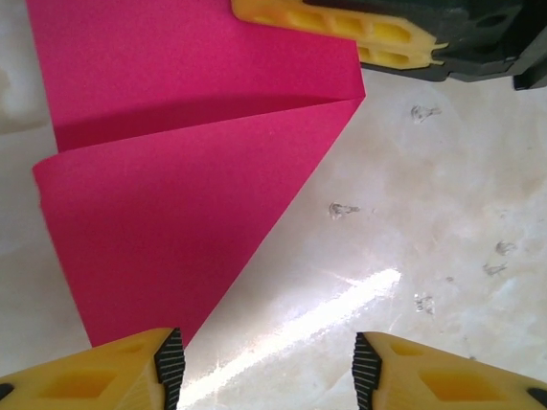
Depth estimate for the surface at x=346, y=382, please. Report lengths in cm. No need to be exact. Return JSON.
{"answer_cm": 15}
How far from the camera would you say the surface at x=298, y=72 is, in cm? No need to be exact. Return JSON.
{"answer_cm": 12}
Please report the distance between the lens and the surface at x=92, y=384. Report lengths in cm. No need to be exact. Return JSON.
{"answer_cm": 7}
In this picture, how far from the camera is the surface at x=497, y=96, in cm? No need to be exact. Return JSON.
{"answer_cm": 16}
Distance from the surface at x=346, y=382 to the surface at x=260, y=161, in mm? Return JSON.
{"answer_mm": 95}
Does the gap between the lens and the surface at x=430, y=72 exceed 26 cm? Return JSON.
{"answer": false}
